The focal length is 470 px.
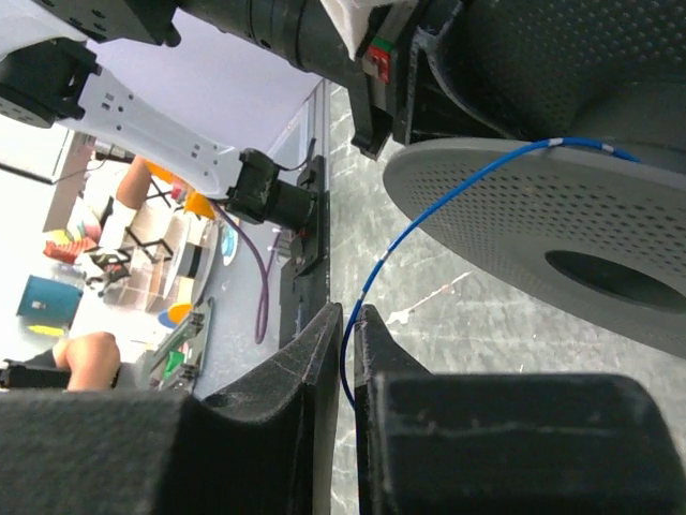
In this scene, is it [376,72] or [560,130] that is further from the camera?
[560,130]

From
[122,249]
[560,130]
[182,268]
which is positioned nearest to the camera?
[560,130]

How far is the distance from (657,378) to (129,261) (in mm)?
2956

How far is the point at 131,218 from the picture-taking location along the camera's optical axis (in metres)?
3.024

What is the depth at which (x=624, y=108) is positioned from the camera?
0.157m

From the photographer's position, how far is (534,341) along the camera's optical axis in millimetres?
319

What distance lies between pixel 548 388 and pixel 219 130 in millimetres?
978

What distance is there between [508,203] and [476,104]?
71 mm

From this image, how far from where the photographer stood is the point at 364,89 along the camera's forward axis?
0.637ft

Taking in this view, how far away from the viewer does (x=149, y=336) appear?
2737 millimetres

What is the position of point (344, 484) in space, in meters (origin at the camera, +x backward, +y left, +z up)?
(-0.445, -0.002, -0.217)

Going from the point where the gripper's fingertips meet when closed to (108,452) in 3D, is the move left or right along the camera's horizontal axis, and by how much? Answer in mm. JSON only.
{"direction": "left", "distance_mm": 18}

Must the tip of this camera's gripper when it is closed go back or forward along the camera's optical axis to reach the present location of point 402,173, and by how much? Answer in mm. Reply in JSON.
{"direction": "forward", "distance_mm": 26}

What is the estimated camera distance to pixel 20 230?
3.040m

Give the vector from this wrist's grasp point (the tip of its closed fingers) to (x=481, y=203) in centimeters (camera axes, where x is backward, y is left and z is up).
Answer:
(-1.2, -4.7, 3.7)

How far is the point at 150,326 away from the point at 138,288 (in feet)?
0.802

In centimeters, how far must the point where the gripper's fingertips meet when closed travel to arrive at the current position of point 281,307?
54.6

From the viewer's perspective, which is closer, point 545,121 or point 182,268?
point 545,121

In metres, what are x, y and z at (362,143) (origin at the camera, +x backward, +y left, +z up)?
(-0.243, -0.011, 0.060)

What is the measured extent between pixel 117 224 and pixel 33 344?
2.740ft

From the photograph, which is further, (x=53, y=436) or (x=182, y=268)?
(x=182, y=268)

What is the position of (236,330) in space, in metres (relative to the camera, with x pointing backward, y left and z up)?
(-0.815, 0.183, -0.127)

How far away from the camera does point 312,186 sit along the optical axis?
711 mm

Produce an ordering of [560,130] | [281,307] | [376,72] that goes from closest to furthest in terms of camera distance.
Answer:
[376,72], [560,130], [281,307]

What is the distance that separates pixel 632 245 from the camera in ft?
0.431

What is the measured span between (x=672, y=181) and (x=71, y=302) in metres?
3.134

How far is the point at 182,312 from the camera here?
8.304 feet
